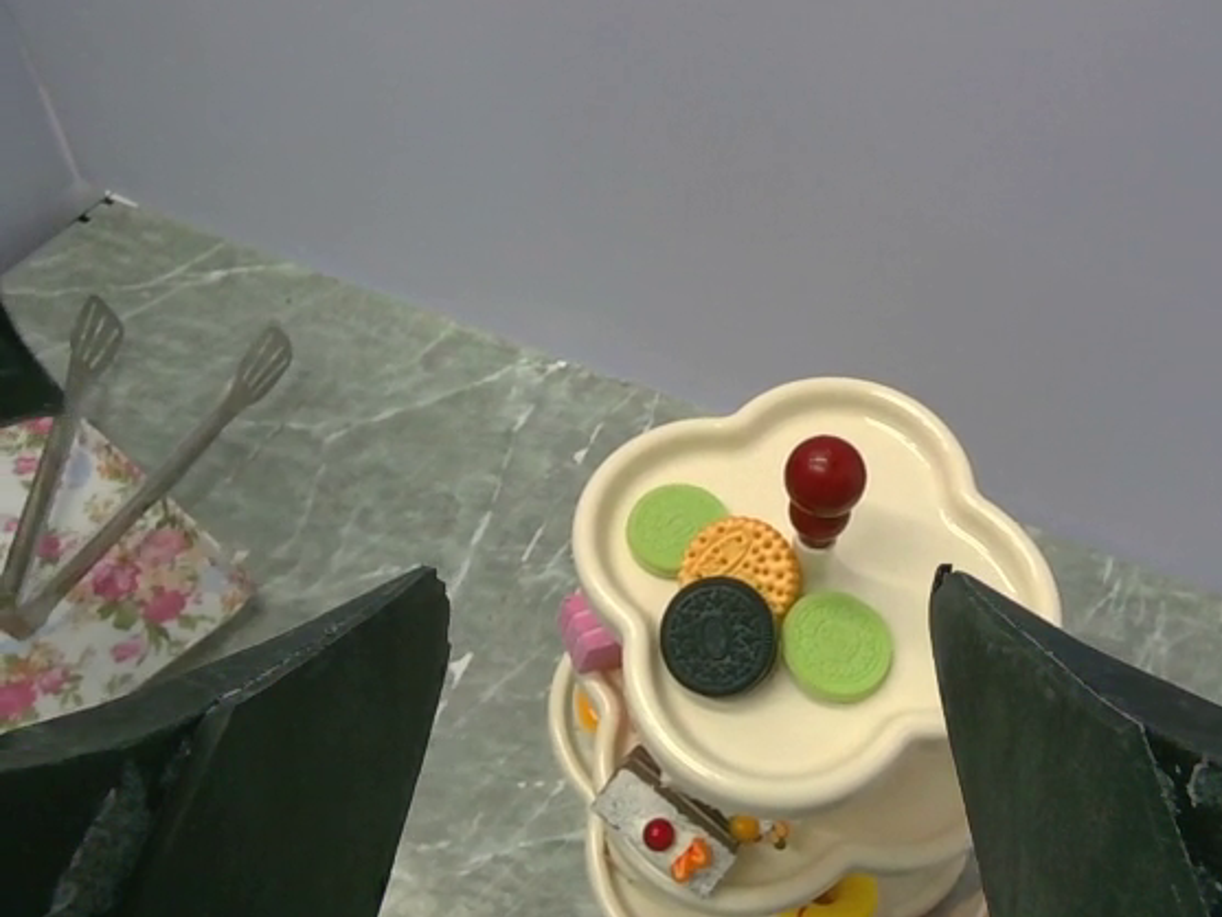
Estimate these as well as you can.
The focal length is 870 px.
**Question:** Cropping away the half of the image with the part of the floral rectangular tray at column 163, row 591, which half would be kept, left or right?
**Answer:** right

**Question:** If you were moving the floral rectangular tray at column 163, row 591 instead, would you move it right or left, as the camera sees it, to put it dead centre?
**Answer:** right

